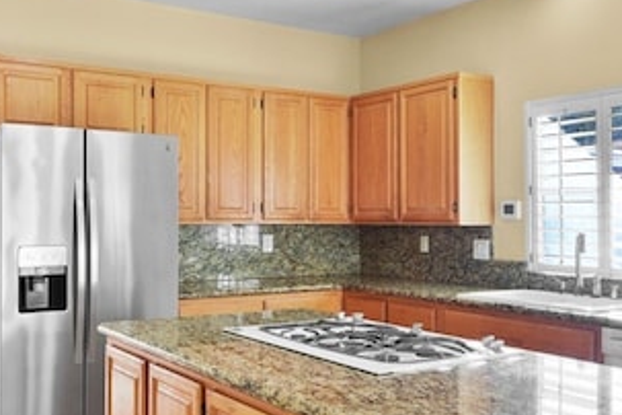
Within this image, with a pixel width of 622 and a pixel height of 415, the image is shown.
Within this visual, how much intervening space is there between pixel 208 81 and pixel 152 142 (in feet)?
3.06

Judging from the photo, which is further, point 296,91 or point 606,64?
point 296,91

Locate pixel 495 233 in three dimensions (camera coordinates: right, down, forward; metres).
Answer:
(1.14, 0.16, 4.50)

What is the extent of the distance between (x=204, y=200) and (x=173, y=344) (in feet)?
7.69

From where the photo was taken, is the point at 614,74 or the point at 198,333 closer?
the point at 198,333

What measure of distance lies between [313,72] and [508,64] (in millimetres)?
1603

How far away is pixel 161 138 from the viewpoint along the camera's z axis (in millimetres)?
4008

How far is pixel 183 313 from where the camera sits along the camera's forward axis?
4263 millimetres

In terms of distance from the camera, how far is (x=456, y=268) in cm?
478

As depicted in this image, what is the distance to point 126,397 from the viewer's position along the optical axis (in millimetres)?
2587

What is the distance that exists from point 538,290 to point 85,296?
2507mm

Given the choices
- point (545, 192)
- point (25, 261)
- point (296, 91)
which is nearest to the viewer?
point (25, 261)

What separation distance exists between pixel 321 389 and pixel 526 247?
2.88 metres

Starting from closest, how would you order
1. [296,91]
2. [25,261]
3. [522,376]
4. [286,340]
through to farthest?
[522,376] < [286,340] < [25,261] < [296,91]

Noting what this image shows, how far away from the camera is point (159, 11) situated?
4805mm

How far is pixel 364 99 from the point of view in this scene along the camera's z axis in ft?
16.8

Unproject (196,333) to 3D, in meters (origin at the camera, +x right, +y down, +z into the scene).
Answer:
(-0.40, 0.44, 2.52)

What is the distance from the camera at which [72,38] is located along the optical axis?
448cm

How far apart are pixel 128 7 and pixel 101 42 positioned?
0.98 ft

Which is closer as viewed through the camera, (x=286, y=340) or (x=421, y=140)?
(x=286, y=340)

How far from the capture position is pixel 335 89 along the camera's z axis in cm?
564

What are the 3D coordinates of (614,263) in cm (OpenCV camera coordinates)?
(159, 30, 382)

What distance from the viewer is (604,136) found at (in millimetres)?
3887
